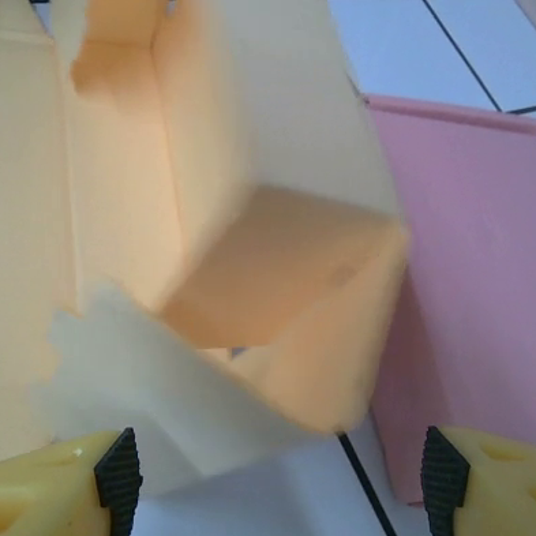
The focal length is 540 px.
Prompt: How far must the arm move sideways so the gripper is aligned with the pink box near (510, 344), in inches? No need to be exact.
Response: Around 3 inches right.

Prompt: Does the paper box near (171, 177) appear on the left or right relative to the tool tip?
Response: Easy: left.

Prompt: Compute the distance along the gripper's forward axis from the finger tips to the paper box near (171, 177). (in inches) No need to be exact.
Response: It's 5 inches.

